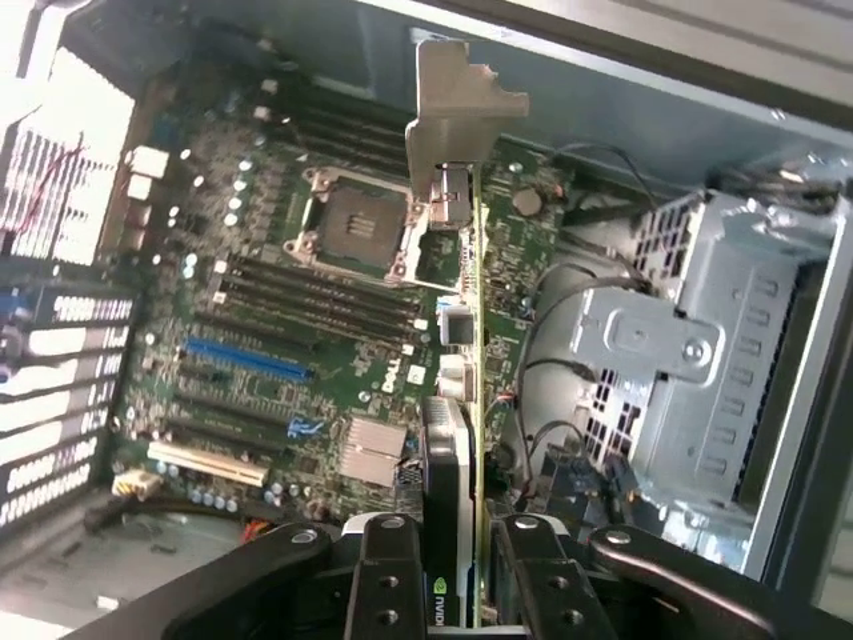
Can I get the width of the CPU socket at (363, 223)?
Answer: approximately 8.8 centimeters
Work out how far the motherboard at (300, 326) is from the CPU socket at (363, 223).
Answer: approximately 8.9 centimeters
